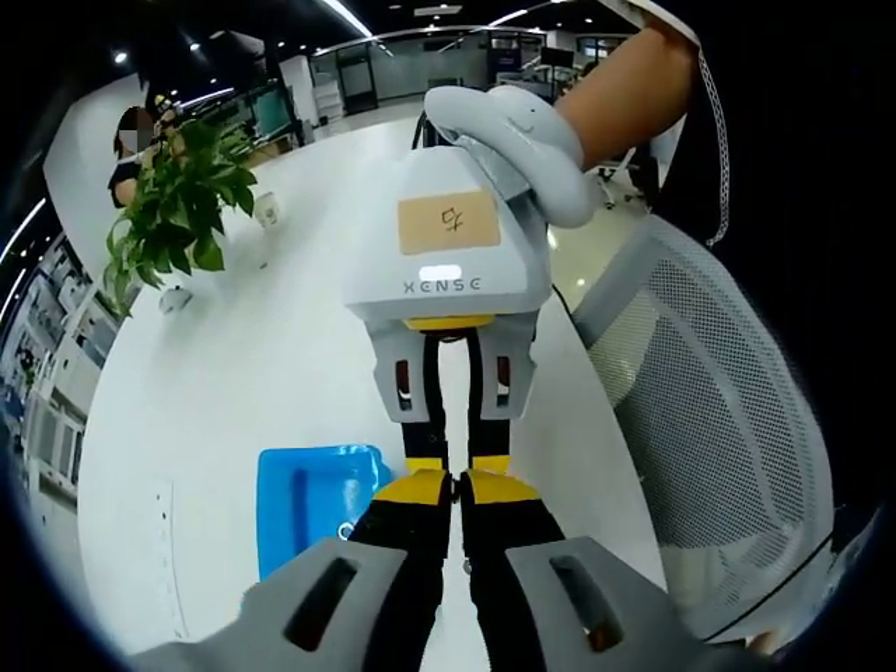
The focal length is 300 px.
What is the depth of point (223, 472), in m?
0.246
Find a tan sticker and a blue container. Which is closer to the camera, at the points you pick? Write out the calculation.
Tan sticker: at (452, 220), depth: about 6.9 cm
Blue container: at (312, 490), depth: about 23.8 cm
Comparison: 6.9 < 23.8
Closer: tan sticker
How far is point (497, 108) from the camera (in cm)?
6.0
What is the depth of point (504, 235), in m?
0.070
